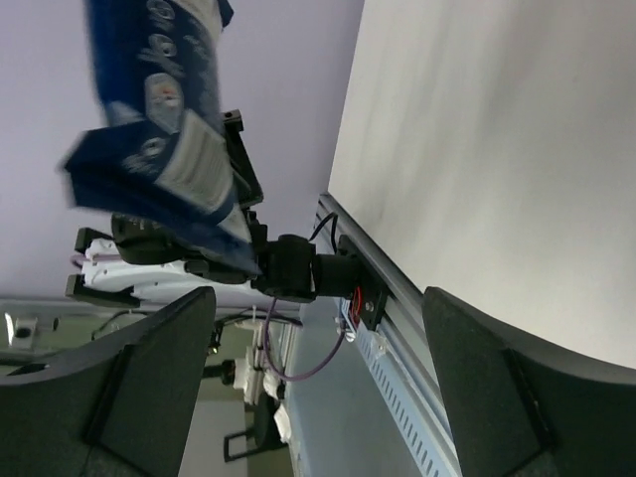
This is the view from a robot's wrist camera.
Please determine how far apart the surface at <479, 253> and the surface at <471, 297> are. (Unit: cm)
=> 3.9 centimeters.
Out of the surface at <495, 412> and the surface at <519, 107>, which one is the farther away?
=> The surface at <519, 107>.
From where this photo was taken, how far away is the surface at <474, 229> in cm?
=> 34.1 centimeters.
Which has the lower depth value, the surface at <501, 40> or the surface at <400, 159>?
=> The surface at <501, 40>.
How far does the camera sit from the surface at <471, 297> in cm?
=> 33.6 centimeters.
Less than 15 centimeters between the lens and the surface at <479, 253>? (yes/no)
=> No.
